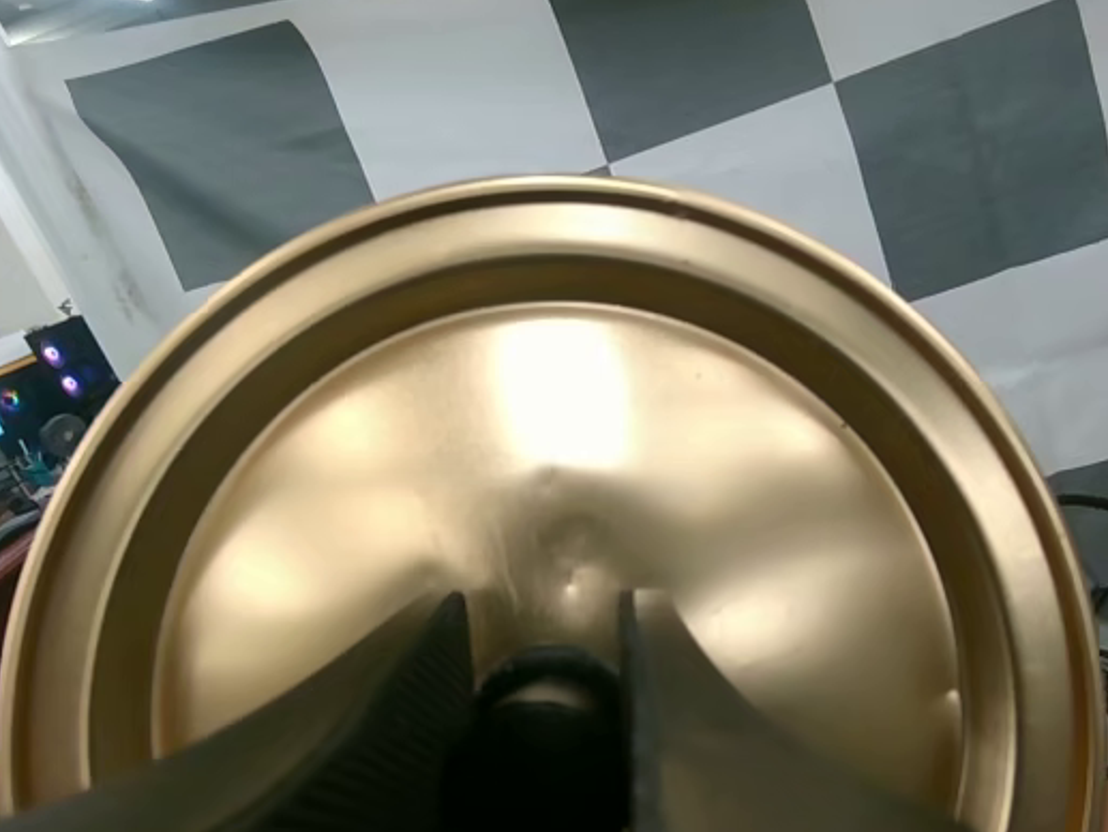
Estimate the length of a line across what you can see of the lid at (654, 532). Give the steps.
Actual span: about 17.3 cm
Opposite edges: (71, 468), (1078, 579)
Span in pixels = sqrt((1078 - 71)^2 + (579 - 468)^2) = 1013 px
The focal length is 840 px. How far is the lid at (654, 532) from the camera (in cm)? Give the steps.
Depth = focal length * actual span / span in pixels = 840 * 17.3 / 1013 = 14.3 cm
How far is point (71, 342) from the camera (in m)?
3.736
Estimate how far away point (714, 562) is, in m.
0.148
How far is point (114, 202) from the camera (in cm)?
56.3
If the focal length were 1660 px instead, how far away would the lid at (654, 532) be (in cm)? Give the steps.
Depth = focal length * actual span / span in pixels = 1660 * 17.3 / 1013 = 28.3 cm
